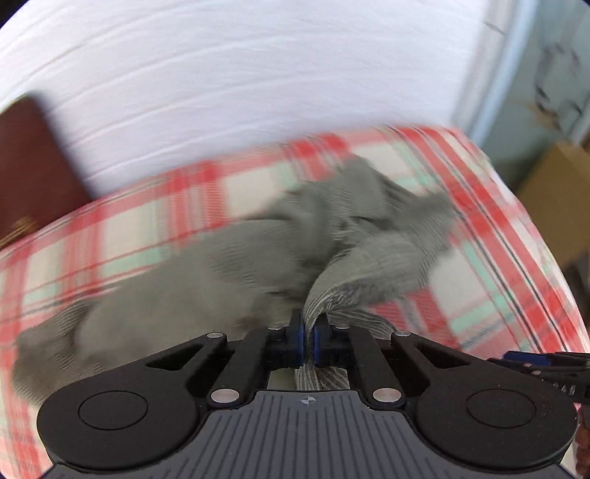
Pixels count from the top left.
The spot at (235, 195) or the spot at (224, 315), farther from camera? Answer in a sentence. -> Looking at the spot at (235, 195) and the spot at (224, 315), the one further back is the spot at (235, 195).
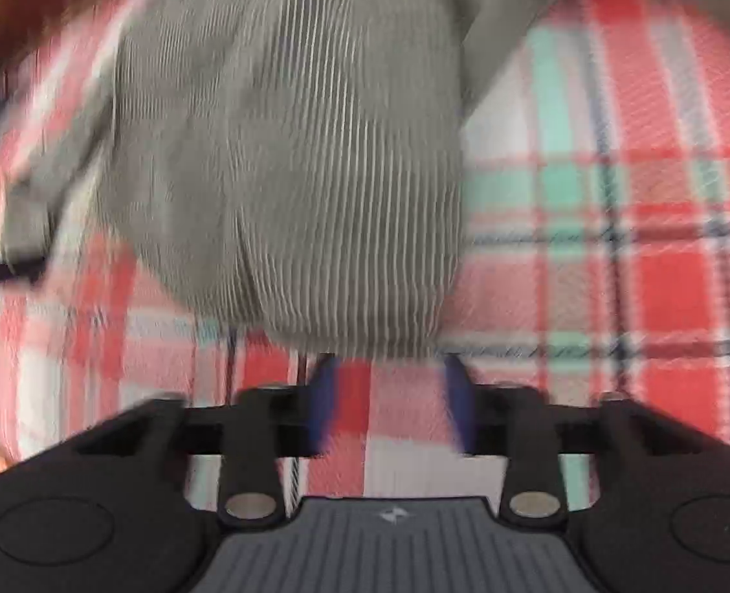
The spot at (690, 391) or the spot at (640, 131), farther from camera? Answer in a sentence. -> Looking at the spot at (690, 391) and the spot at (640, 131), the one further back is the spot at (640, 131).
